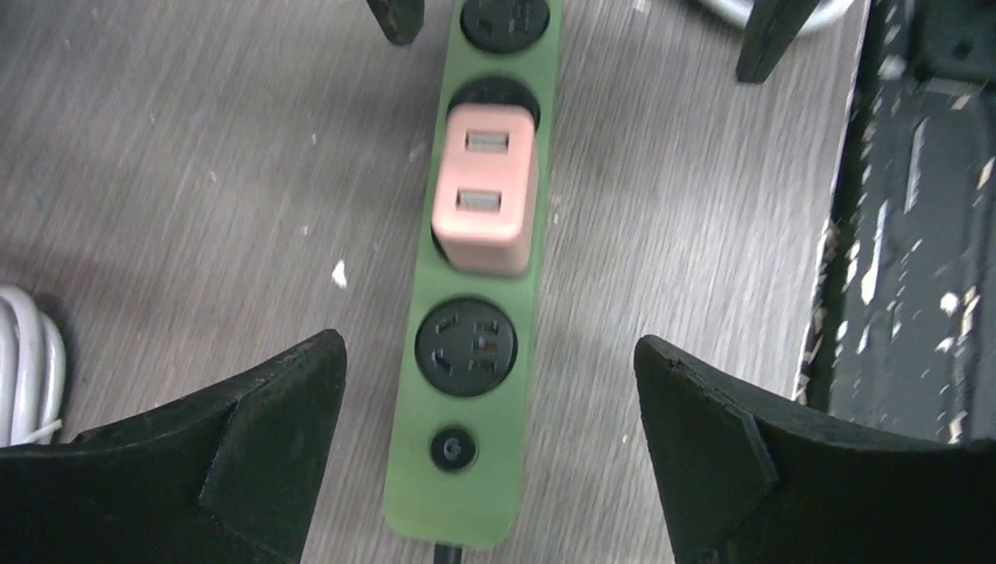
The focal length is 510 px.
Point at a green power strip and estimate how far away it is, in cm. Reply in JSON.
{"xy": [448, 508], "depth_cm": 17.0}
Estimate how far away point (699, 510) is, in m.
0.102
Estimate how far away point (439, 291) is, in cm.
18.5
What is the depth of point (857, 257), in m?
0.200
